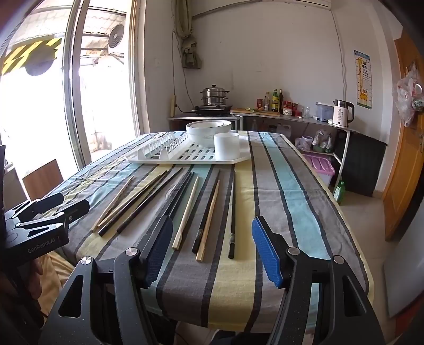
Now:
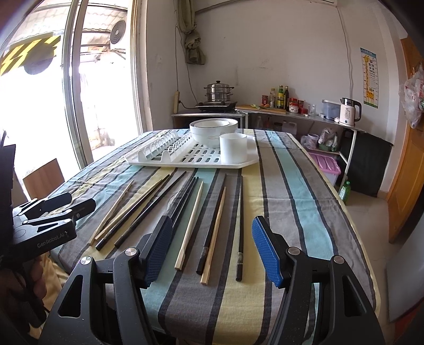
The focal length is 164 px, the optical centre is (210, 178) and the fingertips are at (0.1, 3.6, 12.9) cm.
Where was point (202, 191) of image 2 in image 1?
[198, 184]
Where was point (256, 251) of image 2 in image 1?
[250, 239]
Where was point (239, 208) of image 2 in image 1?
[231, 198]
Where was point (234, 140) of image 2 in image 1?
[227, 138]
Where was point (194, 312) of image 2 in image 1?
[190, 286]
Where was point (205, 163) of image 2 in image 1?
[200, 160]
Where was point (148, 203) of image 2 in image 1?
[147, 194]
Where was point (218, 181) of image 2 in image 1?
[212, 175]
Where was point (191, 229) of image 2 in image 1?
[187, 216]
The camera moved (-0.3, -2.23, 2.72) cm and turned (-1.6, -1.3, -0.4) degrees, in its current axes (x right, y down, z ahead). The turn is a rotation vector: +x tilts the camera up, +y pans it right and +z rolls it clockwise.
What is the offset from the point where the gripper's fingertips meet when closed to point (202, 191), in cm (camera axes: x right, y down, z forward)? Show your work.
In image 1: (198, 184)
Lens distortion: small
Without the rotation = (198, 184) rotated by (1.6, 1.3, 0.4) degrees = (202, 179)
Parallax in y = 179 − 191 = -12 px
Pixels from centre = 179 − 178 = 1 px
Depth = (focal length × move down − pixels from centre × move ahead) / parallax = (164 × (-2.23) − 1 × 2.72) / (-12) = (-365.72 − 2.72) / (-12) = -368.44 / (-12) = 30.7 cm
Right of the camera = (x − centre x) × depth / focal length = (202 − 210) × 30.7 / 164 = -1.5 cm
Down from the camera = (y − centre y) × depth / focal length = (191 − 178) × 30.7 / 164 = 2.4 cm
Offset = (right, down, depth) − fingertips = (-1.5, 2.4, 30.7) − (0.1, 3.6, 12.9) = (-1.6, -1.2, 17.8) cm
Between the fingers? no
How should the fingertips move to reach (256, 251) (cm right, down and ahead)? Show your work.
In image 1: (250, 239)
Lens distortion: too large to triangulate
Depth by eye ≈ 18.8 cm
Right of the camera ≈ 5.9 cm
Down from the camera ≈ 9.3 cm
Offset = (right, down, depth) − fingertips = (5.9, 9.3, 18.8) − (0.1, 3.6, 12.9) = (5.8, 5.7, 5.9) cm
Between the fingers? no
